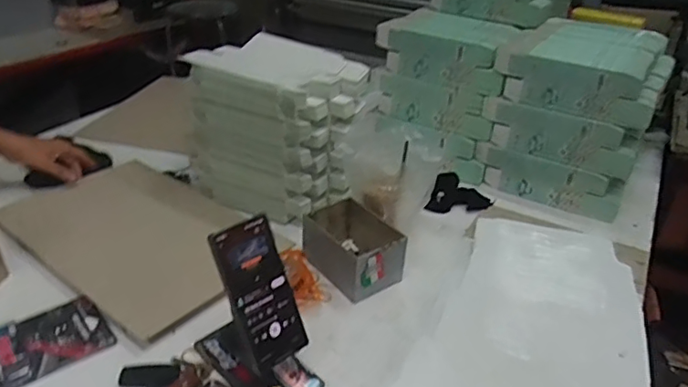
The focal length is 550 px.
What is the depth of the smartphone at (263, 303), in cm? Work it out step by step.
Edge pixels: (235, 224), (282, 360)
Actual span parallel to the image plane ≈ 16.1 cm
Span in pixels = √((282 - 235)² + (360 - 224)²) = 144 px
Depth = focal length · actual span / span in pixels = 550 · 16.1 / 144 = 61.5 cm
